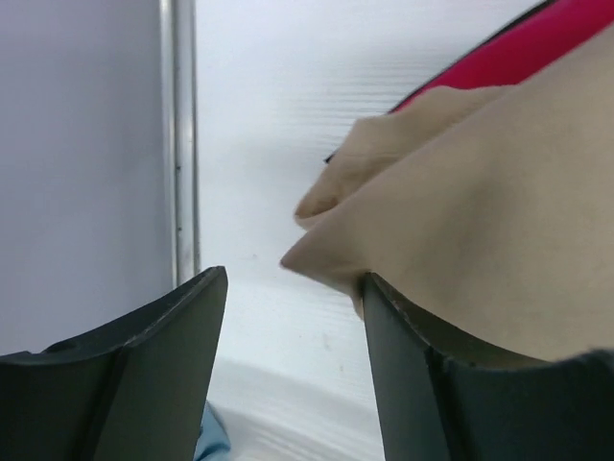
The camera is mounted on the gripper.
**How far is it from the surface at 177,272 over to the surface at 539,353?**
244 millimeters

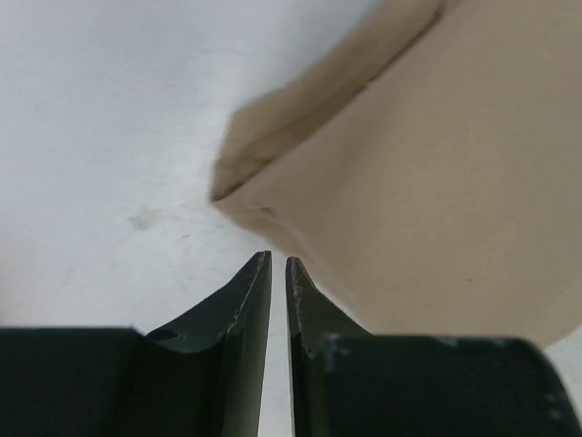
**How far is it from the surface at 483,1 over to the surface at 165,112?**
184 millimeters

